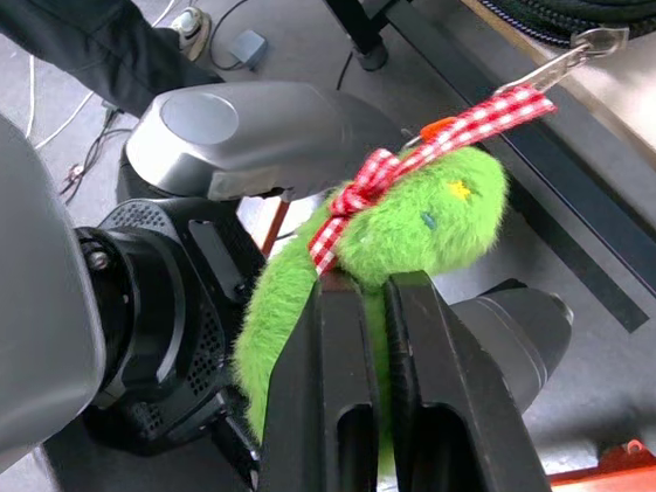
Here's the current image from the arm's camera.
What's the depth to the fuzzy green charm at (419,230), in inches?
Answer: around 3 inches
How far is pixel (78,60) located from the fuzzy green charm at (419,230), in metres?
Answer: around 0.86 metres
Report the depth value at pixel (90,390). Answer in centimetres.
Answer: around 13 centimetres
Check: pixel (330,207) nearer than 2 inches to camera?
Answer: no
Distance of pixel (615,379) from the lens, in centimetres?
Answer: around 74 centimetres
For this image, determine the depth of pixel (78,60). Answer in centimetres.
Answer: around 75 centimetres
